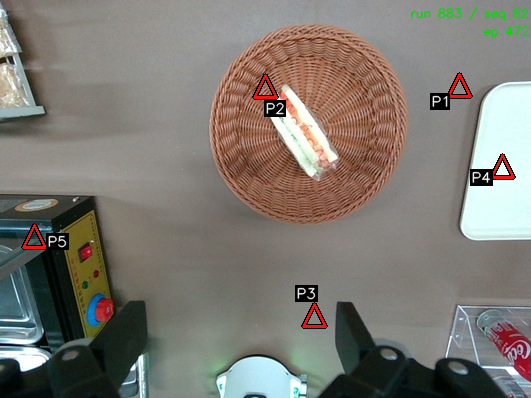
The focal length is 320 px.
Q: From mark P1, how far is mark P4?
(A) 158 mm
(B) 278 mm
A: A
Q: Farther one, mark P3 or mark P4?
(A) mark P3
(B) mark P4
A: A
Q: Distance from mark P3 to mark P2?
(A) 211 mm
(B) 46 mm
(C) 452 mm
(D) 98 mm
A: C
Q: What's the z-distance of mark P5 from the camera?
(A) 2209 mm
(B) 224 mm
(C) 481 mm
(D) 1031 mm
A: C
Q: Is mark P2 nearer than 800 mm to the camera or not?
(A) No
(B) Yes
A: B
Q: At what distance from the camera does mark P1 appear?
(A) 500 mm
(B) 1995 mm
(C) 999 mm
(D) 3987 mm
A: A
